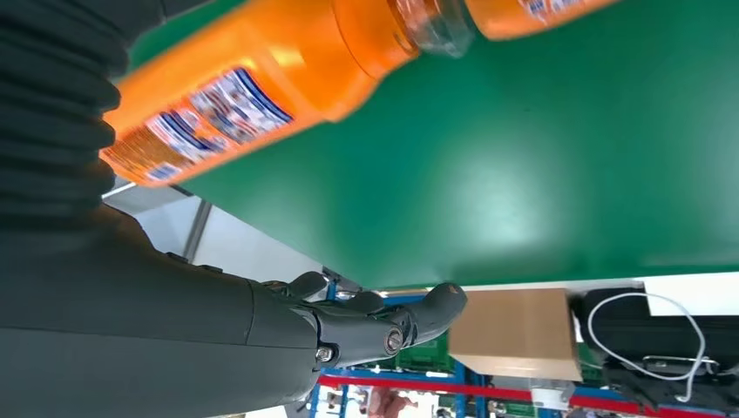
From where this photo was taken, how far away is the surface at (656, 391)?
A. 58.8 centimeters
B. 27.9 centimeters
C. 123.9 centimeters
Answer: A
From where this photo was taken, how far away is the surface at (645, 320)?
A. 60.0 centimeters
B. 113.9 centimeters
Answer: A
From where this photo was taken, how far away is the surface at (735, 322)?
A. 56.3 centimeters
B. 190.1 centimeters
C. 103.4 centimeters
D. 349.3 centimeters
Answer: A
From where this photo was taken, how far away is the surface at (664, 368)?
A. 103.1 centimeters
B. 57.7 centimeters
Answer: B
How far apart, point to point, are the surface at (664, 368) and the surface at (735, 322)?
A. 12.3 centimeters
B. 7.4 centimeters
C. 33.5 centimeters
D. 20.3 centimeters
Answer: A
